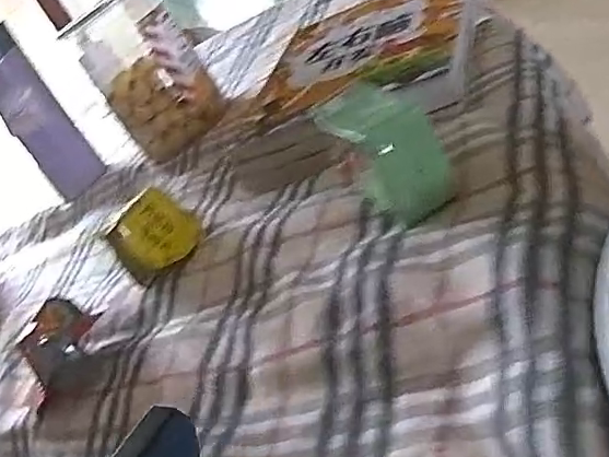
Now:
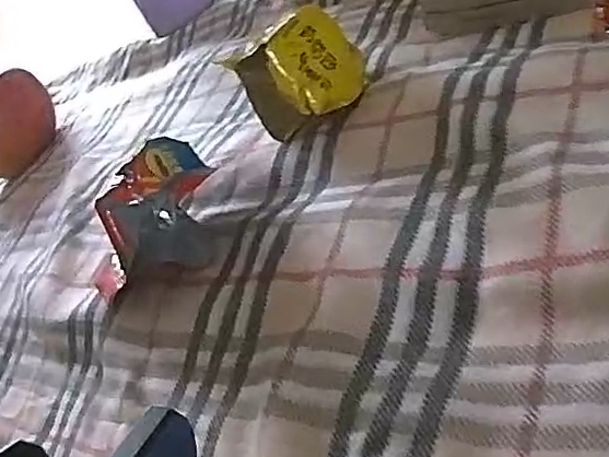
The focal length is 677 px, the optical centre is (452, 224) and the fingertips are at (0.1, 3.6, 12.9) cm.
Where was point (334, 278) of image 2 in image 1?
[169, 380]
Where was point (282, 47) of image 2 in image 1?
[132, 221]
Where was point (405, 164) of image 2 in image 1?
[216, 297]
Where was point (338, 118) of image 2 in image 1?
[178, 268]
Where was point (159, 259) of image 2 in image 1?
[67, 381]
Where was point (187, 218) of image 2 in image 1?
[85, 350]
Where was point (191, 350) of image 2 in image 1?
[90, 439]
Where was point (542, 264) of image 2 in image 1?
[280, 355]
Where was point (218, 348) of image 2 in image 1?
[105, 434]
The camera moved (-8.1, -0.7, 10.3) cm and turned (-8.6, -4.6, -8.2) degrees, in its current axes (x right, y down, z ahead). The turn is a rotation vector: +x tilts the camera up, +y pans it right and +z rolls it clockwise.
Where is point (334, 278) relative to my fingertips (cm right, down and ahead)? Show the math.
Same point in image 1: (169, 380)
Lens distortion: too large to triangulate
Depth by eye ≈ 22.4 cm
Right of the camera = (x - centre x) × depth / focal length = (334 - 452) × 22.4 / 677 = -3.9 cm
Down from the camera = (y - centre y) × depth / focal length = (278 - 224) × 22.4 / 677 = 1.8 cm
Offset = (right, down, depth) - fingertips = (-3.9, 1.8, 22.4) - (0.1, 3.6, 12.9) = (-4.0, -1.8, 9.5) cm
Would the fingertips close on that exact spot? no
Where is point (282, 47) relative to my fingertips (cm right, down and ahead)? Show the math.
Same point in image 1: (132, 221)
Lens distortion: too large to triangulate
Depth by eye ≈ 26.9 cm
Right of the camera ≈ -7.1 cm
Down from the camera ≈ -7.4 cm
Offset = (right, down, depth) - fingertips = (-7.1, -7.4, 26.9) - (0.1, 3.6, 12.9) = (-7.2, -11.0, 14.0) cm
Would the fingertips close on that exact spot? no
